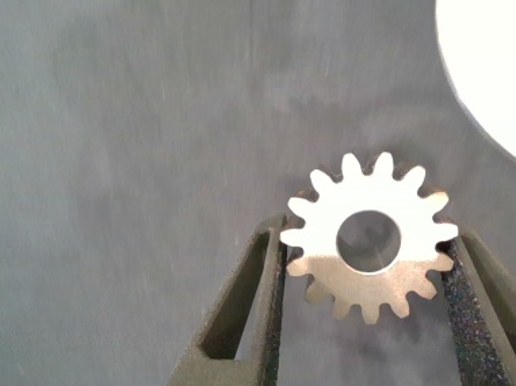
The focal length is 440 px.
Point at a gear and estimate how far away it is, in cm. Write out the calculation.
Location: (371, 191)
Opposite edges: (351, 155), (383, 302)
Size in the image = sqrt((383 - 351)**2 + (302 - 155)**2) = 150 px
Real size ~ 3.7 cm
Distance from the camera = focal length * real size / size in the image = 440 * 3.7 / 150 = 10.9 cm
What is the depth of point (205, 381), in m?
0.071
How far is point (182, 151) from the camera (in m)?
0.175
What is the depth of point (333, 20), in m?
0.168
